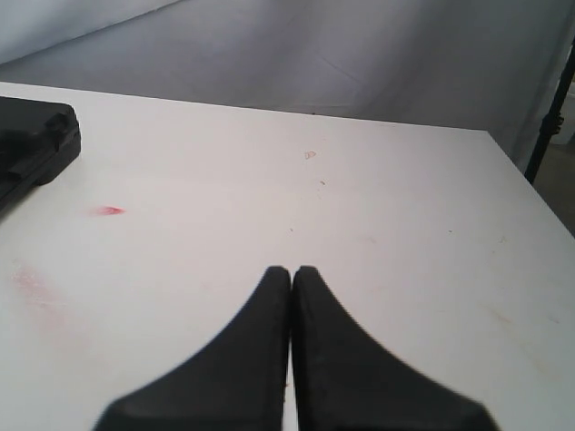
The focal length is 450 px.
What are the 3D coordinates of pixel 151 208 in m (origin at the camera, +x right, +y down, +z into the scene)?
(-0.135, -0.007, 0.445)

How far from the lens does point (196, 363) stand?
0.070 metres

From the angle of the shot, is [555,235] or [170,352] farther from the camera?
[555,235]

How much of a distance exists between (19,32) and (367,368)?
3.421 feet

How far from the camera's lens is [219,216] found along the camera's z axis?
447mm

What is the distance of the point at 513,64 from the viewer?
3.065 ft

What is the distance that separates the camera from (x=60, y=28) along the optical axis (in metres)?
0.875

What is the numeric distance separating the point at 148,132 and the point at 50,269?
25.8 cm

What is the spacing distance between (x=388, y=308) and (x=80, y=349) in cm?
23.2

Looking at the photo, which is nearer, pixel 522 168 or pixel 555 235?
pixel 555 235

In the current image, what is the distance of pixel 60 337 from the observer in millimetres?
316

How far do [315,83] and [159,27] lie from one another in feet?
1.104

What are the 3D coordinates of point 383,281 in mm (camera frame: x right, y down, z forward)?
(85, 58, 398)

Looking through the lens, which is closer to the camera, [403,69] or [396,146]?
[396,146]

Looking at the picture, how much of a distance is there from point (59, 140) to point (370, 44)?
67.1 cm

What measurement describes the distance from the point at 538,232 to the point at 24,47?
96.2 centimetres

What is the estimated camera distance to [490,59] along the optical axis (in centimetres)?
93.0

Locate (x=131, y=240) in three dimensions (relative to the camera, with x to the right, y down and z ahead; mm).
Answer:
(-140, 23, 404)

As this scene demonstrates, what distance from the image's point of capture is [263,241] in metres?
0.423

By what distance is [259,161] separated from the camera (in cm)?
54.4

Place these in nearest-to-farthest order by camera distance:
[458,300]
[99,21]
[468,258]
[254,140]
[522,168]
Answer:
[458,300], [468,258], [254,140], [99,21], [522,168]

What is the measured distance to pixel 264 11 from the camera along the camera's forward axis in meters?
0.875

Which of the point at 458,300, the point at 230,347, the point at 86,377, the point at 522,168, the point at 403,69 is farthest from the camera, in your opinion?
the point at 522,168
